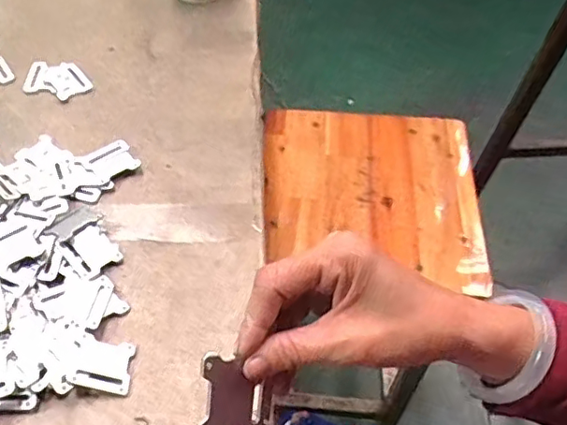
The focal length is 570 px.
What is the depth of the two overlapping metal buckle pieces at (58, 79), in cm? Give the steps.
Edges: (28, 72), (93, 88)
Actual span ≈ 8.0 cm
Span in the image = √((93 − 28)² + (88 − 72)²) = 67 px
Depth = focal length × actual span ÷ span in the image = 570 × 8.0 ÷ 67 = 68.1 cm
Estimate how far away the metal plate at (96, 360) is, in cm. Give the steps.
Edges: (65, 364), (130, 380)
Actual span ≈ 5.5 cm
Span in the image = √((130 − 65)² + (380 − 364)²) = 67 px
Depth = focal length × actual span ÷ span in the image = 570 × 5.5 ÷ 67 = 46.8 cm
